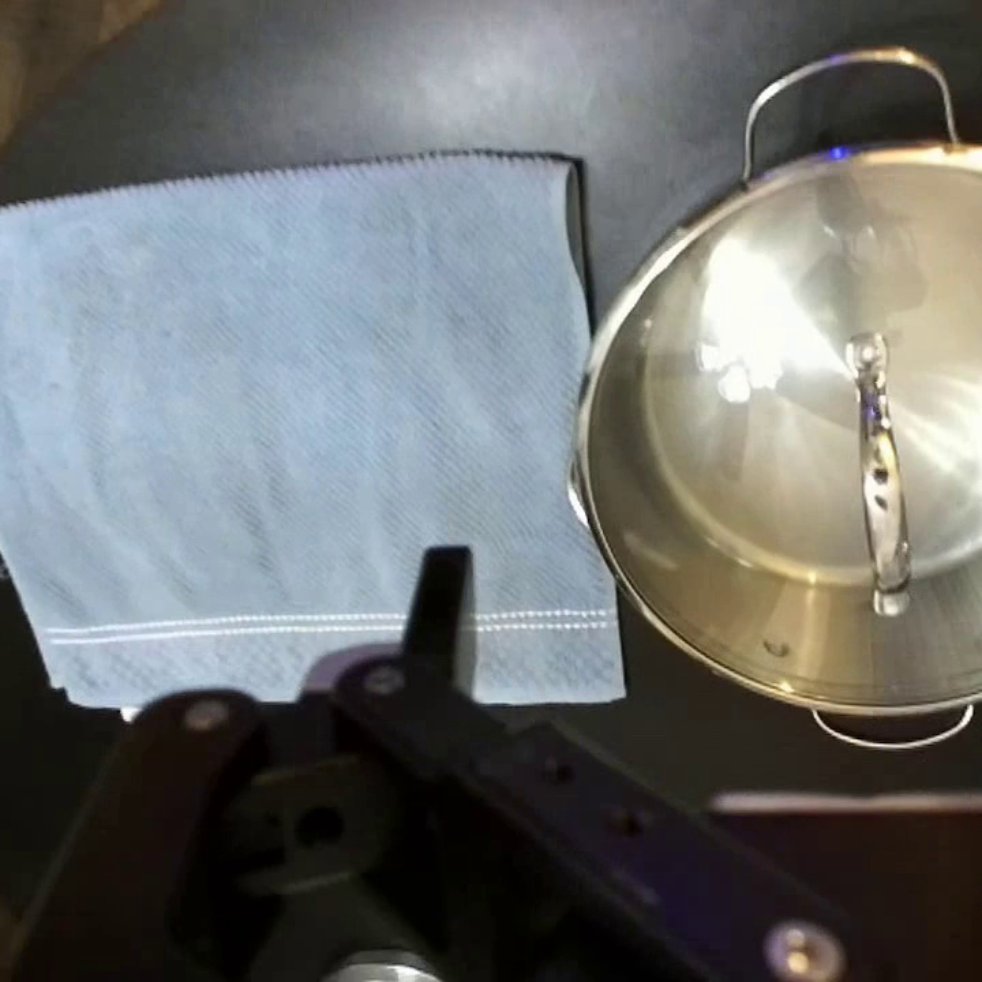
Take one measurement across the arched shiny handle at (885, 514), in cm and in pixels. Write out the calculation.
Physical size ≈ 11.5 cm
Edges: (867, 333), (895, 615)
Apparent size = √((895 − 867)² + (615 − 333)²) = 283 px
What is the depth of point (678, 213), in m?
0.494
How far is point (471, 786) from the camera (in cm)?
9.1
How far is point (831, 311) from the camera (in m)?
0.501
